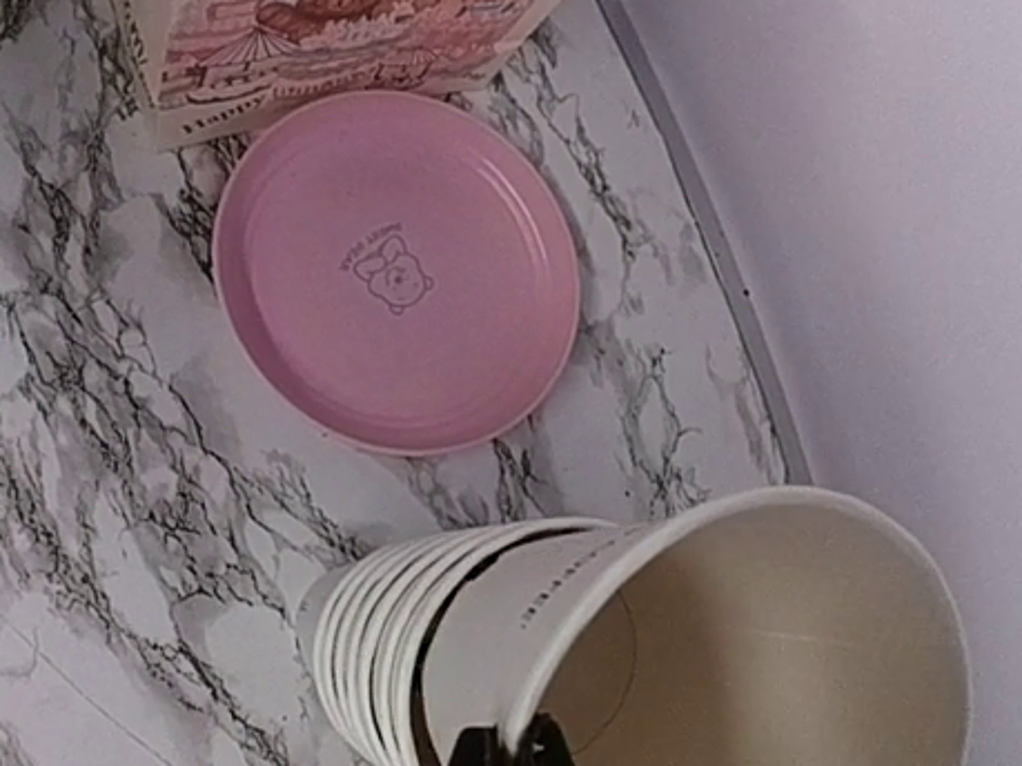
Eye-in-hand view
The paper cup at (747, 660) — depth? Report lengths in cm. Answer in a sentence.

From the viewpoint of this photo, the paper cup at (747, 660) is 14.8 cm away.

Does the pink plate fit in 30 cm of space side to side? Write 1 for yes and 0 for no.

1

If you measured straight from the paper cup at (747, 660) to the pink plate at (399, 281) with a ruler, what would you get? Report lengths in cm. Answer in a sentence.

The real-world distance between the paper cup at (747, 660) and the pink plate at (399, 281) is approximately 29.6 cm.

